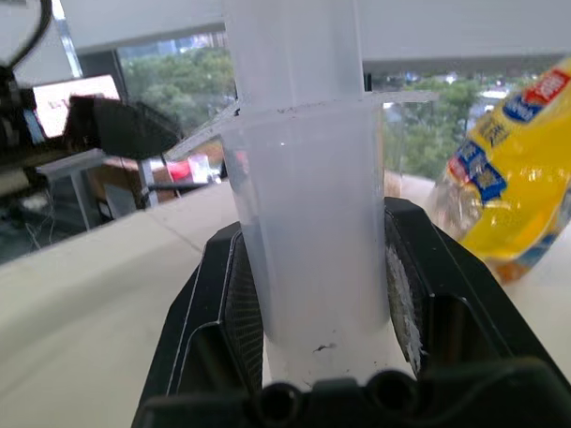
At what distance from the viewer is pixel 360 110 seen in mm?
71

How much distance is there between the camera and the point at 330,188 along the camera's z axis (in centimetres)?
7.5

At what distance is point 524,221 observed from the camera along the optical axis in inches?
11.73

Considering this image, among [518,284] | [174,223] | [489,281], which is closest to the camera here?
[489,281]

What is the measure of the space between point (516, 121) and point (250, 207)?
320mm

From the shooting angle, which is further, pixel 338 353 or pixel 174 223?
pixel 174 223

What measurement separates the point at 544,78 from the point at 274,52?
12.90 inches

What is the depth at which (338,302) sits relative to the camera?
0.08m

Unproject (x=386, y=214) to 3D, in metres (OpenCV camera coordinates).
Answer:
(0.022, 0.000, 0.082)

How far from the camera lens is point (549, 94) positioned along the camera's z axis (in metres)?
0.29

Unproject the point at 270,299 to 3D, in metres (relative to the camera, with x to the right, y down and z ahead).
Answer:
(-0.003, 0.019, 0.084)

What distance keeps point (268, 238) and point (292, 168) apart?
0.02 metres

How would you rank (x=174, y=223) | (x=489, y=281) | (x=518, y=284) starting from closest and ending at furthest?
(x=489, y=281) < (x=518, y=284) < (x=174, y=223)

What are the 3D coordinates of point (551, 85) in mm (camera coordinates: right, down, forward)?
(212, -102, 296)

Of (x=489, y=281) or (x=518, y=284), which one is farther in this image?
(x=518, y=284)

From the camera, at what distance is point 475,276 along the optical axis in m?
0.06

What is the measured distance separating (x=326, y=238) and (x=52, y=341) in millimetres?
345

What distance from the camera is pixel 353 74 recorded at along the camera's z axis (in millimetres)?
73

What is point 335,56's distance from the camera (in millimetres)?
72

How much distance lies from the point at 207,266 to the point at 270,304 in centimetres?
1.9

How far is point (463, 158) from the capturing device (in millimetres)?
349

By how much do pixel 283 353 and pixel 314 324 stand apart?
0.01 meters
